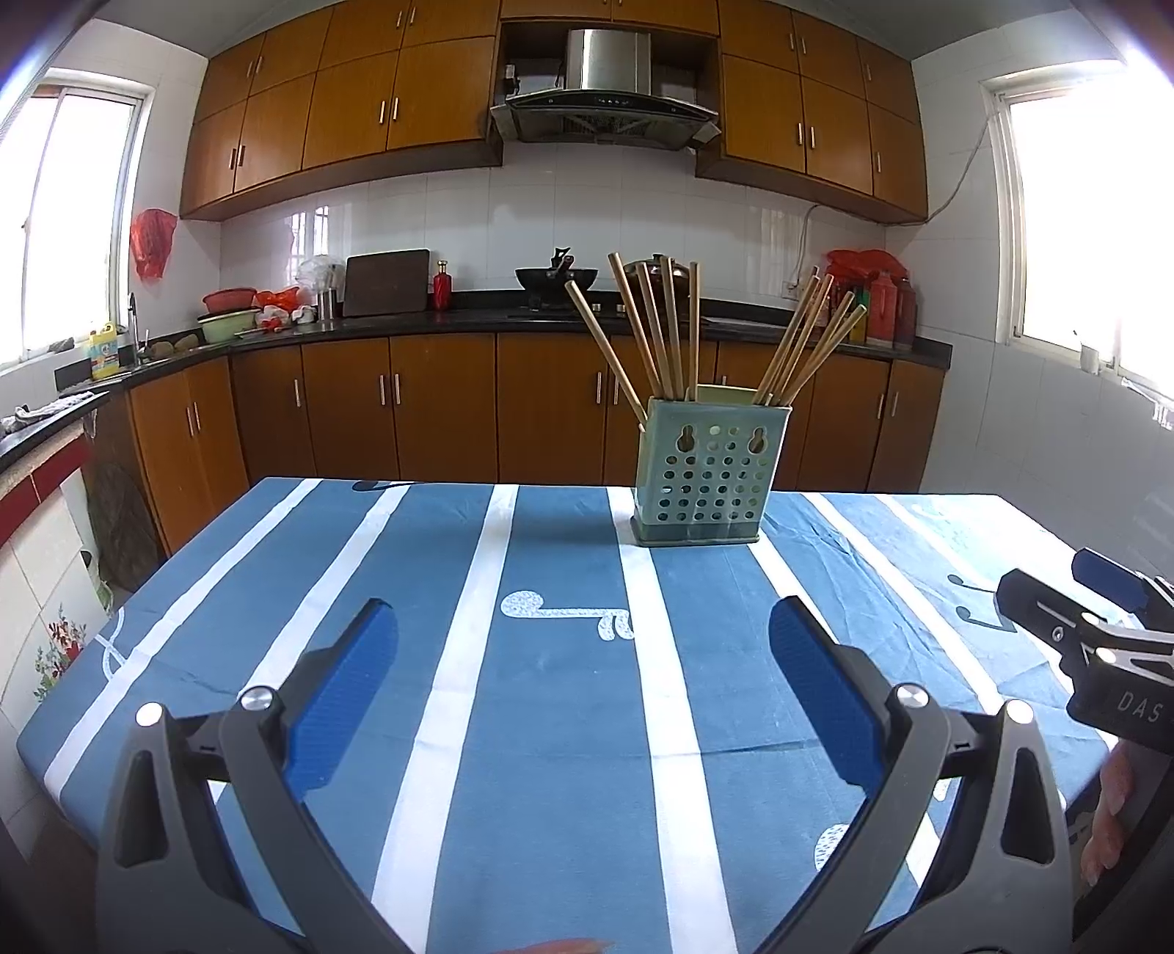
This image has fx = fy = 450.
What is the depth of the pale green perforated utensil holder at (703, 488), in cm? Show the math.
Real size ≈ 15.3 cm
Edge pixels: (704, 543), (719, 386)
Size in pixels = √((719 - 704)² + (543 - 386)²) = 158 px
Distance from the camera = focal length × real size / size in pixels = 450 × 15.3 / 158 = 43.6 cm
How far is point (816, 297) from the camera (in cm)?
32.0
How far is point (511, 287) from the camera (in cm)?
185.6
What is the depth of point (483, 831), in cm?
16.3
